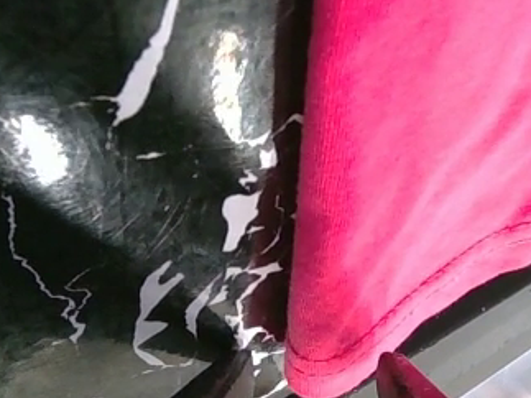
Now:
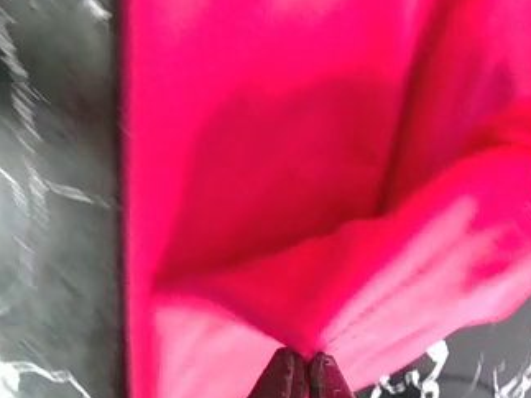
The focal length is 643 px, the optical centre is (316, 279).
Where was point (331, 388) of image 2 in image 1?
on the gripper
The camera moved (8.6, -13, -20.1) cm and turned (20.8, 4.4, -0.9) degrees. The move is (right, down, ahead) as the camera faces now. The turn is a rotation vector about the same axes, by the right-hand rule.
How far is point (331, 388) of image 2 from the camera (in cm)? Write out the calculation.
In image 1: it moves with the camera, so can't triangulate
Depth ≈ 11.2 cm
